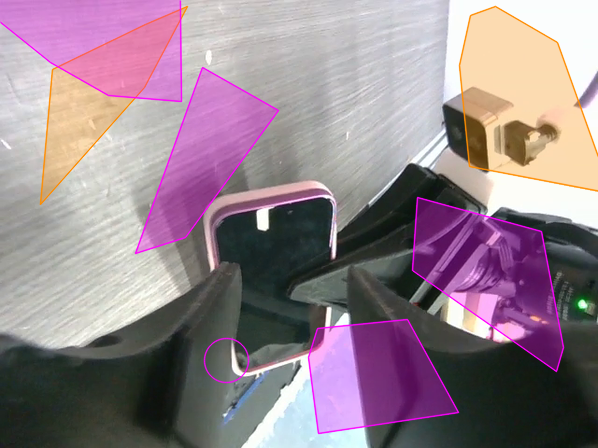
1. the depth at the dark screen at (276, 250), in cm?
20.9
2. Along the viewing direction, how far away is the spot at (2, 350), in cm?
3.3
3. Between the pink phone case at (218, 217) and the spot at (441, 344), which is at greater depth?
pink phone case at (218, 217)
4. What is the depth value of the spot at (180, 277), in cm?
22.4
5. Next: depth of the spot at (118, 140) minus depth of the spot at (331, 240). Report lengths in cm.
-4.8
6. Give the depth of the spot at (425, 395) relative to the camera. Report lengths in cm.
5.8
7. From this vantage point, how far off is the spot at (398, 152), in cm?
49.6
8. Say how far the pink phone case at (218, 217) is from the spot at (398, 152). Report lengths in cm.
37.1
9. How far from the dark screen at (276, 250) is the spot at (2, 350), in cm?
17.7
